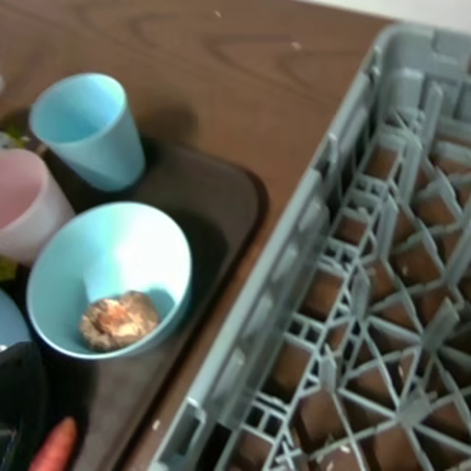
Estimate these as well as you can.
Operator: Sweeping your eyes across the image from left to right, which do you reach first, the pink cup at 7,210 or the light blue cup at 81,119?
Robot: The pink cup
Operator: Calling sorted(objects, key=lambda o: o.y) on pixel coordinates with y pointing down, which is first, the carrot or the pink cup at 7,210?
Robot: The pink cup
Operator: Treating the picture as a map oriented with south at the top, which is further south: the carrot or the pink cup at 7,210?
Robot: The pink cup
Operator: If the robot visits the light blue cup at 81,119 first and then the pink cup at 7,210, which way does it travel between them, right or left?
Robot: Left
